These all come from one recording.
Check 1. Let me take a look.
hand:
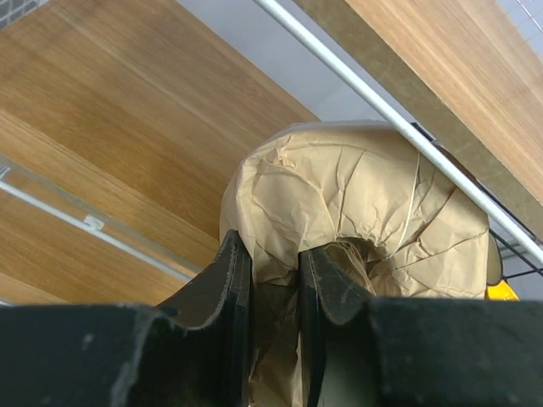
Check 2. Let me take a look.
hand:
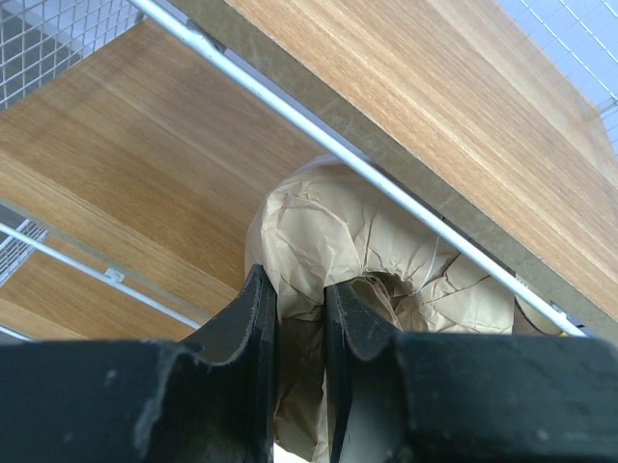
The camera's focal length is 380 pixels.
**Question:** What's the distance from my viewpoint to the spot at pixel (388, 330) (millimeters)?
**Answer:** The distance between the lens and the spot at pixel (388, 330) is 87 millimeters.

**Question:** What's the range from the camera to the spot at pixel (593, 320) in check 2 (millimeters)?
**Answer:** The depth of the spot at pixel (593, 320) in check 2 is 118 millimeters.

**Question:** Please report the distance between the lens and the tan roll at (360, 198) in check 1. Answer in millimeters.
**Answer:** The estimated depth of the tan roll at (360, 198) in check 1 from the camera is 119 millimeters.

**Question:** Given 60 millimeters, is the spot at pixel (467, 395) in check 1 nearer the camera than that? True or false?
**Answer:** True

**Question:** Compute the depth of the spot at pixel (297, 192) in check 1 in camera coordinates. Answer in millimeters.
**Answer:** Seen from the camera, the spot at pixel (297, 192) in check 1 lies at a depth of 116 millimeters.

